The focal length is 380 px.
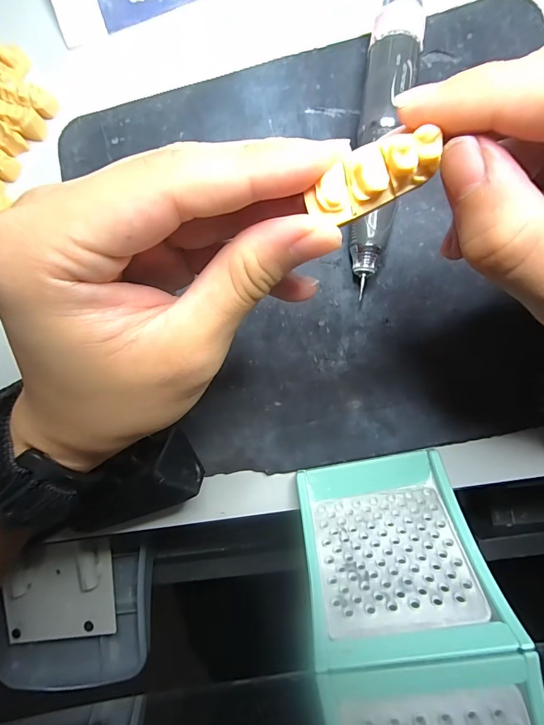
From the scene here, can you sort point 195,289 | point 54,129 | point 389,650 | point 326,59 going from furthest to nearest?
point 54,129 → point 326,59 → point 389,650 → point 195,289

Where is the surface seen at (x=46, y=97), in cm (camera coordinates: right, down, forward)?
(-14.4, -16.9, 24.4)

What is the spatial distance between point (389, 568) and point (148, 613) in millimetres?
221

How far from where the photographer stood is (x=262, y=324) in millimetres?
220

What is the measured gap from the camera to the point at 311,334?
217 mm

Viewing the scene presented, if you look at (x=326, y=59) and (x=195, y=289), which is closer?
(x=195, y=289)

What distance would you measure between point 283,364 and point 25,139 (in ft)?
0.74

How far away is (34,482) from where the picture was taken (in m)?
0.14

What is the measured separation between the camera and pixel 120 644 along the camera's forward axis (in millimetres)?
307

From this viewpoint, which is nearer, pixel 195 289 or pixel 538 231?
pixel 538 231

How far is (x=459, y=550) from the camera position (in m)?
0.17

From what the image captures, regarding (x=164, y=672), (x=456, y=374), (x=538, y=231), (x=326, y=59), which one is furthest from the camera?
(x=164, y=672)

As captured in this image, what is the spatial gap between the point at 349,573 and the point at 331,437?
6.6cm

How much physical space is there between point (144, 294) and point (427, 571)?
0.16m

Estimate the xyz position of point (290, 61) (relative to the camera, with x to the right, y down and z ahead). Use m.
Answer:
(0.011, -0.182, 0.232)

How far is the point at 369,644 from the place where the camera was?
0.14 meters

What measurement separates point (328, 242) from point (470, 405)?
0.14m

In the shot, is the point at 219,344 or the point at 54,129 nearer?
the point at 219,344

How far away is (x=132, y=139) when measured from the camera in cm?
24.1

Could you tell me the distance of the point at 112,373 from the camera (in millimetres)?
114

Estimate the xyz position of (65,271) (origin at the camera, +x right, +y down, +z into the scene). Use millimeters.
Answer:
(-51, -22, 94)

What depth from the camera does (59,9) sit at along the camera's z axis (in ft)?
0.82

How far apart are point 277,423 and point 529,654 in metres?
0.14
